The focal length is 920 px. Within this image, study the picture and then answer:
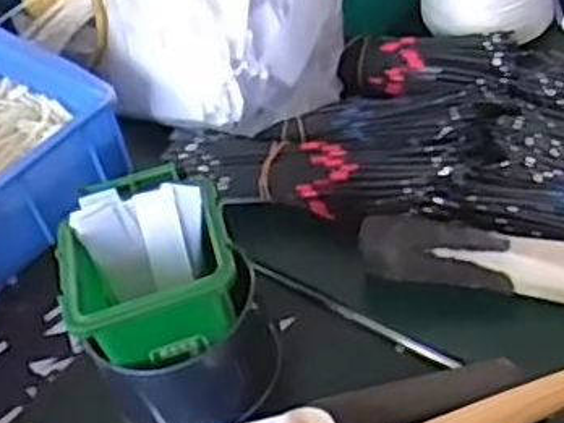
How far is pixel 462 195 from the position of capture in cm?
61.7

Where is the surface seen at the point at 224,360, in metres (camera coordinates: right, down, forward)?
(-0.030, 0.083, 0.532)

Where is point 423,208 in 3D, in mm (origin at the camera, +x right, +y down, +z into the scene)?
(96, -2, 616)

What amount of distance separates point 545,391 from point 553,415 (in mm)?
13

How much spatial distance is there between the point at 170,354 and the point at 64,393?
12.2 centimetres

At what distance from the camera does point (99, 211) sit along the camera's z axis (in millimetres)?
526

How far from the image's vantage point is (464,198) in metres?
0.614

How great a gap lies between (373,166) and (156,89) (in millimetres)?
184

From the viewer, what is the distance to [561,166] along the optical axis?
0.594m

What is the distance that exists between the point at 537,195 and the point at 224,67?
0.237 m

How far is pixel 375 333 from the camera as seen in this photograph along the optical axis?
0.582 meters

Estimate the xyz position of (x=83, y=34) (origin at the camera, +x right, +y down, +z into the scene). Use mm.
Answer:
(-162, -148, 792)

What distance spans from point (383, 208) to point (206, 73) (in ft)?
0.537

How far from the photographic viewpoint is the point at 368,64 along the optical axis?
2.407ft

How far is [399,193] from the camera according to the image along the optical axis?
0.606m

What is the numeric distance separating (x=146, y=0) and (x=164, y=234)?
21.7 centimetres

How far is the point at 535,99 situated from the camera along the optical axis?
2.187ft

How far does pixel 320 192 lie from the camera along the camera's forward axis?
63.2 cm
